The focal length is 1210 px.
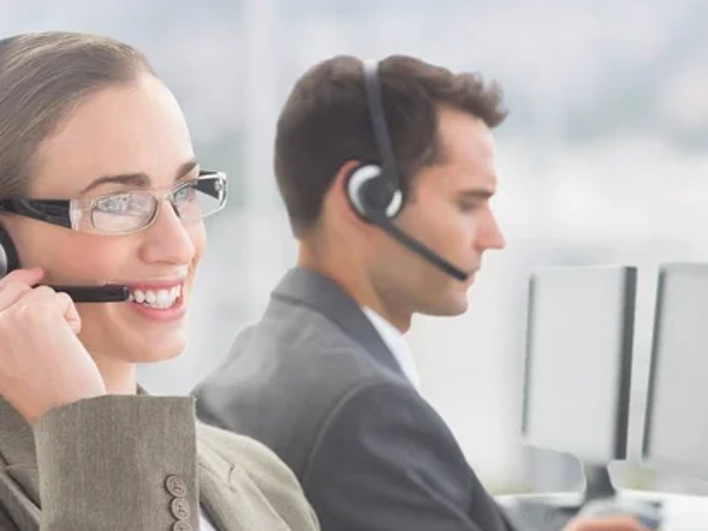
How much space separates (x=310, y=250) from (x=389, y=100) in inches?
9.9

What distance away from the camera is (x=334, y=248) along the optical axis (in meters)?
1.81

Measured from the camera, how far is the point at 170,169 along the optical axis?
1.12 m

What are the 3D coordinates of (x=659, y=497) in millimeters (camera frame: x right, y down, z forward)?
(587, 447, 2347)

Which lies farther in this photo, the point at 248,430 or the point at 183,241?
the point at 248,430

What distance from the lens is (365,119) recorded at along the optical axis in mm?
1808

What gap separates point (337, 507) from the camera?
4.97 feet

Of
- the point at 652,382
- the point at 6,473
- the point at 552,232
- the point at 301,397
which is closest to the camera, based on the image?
the point at 6,473

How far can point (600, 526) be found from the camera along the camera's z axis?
78.9 inches

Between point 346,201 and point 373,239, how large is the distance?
0.23 ft

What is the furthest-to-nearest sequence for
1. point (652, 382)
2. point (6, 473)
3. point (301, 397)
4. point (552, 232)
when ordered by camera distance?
point (552, 232) → point (652, 382) → point (301, 397) → point (6, 473)

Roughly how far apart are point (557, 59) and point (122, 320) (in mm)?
5061

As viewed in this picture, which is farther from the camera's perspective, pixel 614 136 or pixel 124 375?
pixel 614 136

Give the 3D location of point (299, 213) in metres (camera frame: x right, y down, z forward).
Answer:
(-0.08, -0.08, 1.82)

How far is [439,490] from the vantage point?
1554 mm

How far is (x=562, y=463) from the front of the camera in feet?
9.84

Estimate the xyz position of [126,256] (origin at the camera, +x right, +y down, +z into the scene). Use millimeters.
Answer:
(-210, -8, 1105)

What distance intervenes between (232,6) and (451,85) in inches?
183

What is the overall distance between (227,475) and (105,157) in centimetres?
38

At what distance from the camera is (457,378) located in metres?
5.79

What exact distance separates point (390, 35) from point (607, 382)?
4421 millimetres

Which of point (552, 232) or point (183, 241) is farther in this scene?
point (552, 232)

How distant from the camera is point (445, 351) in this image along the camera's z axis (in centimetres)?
580
